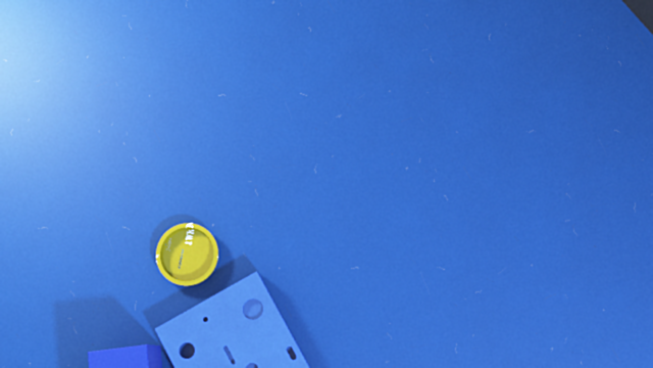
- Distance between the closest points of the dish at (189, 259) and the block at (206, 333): 2.1 cm
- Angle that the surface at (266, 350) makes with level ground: 0°
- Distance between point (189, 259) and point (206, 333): 8.3 cm
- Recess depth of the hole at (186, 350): 2.0 cm
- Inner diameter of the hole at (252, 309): 2.1 cm
